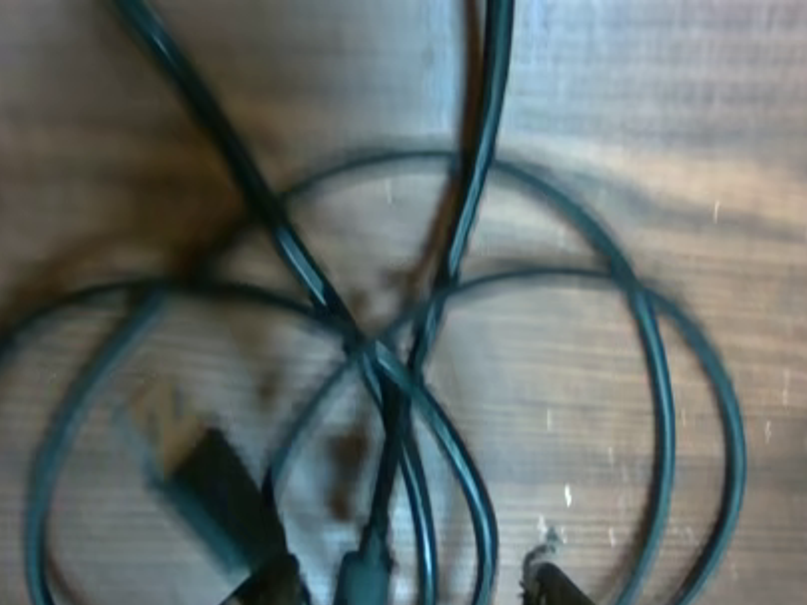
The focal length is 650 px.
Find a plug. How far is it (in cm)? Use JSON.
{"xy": [200, 478], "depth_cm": 14.5}
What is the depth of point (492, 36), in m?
0.120
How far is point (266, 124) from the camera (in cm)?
12.0
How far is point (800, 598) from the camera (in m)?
0.189
